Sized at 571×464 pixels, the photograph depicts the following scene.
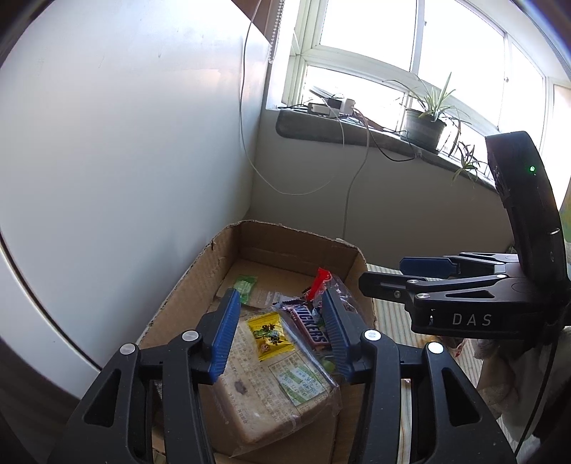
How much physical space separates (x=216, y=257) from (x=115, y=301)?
0.123 metres

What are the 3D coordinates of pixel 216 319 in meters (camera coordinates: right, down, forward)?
(-0.028, 0.036, 0.087)

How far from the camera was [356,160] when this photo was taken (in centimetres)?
56.0

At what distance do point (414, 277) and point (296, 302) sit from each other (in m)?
0.142

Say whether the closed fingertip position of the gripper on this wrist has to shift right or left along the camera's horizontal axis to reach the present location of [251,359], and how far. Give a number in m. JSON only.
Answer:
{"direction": "left", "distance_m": 0.022}

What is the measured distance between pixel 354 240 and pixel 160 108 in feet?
2.118

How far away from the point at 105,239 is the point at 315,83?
4.429 ft

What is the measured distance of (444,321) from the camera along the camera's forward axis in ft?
0.247

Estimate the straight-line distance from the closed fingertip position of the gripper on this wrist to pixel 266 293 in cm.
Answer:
12.8

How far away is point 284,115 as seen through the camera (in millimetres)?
532

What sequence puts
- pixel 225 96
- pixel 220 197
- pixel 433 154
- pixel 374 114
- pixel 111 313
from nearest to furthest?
pixel 111 313 < pixel 225 96 < pixel 220 197 < pixel 433 154 < pixel 374 114

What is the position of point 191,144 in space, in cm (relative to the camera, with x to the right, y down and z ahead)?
(-11.6, -12.0, 25.0)

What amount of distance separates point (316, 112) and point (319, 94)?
362 mm

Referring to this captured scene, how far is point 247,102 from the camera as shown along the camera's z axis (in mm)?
405

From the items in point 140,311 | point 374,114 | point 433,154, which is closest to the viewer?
point 140,311

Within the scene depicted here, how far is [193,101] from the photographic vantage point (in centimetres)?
21.9

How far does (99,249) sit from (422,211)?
0.767 meters

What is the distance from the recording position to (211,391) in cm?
13.0

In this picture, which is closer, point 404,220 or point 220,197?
point 220,197

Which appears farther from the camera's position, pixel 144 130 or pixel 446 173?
pixel 446 173

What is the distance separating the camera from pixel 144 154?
0.166m

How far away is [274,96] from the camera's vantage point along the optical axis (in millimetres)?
595

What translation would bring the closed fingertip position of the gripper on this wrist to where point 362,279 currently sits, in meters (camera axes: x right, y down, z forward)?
(0.059, -0.004, 0.019)

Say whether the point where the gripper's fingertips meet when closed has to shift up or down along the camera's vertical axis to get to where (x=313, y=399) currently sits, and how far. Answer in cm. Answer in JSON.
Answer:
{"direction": "down", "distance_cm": 8.6}

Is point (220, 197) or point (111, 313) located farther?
point (220, 197)

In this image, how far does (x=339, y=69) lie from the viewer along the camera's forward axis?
967 millimetres

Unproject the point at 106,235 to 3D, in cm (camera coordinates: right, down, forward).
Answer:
(-14.4, -0.2, 13.9)
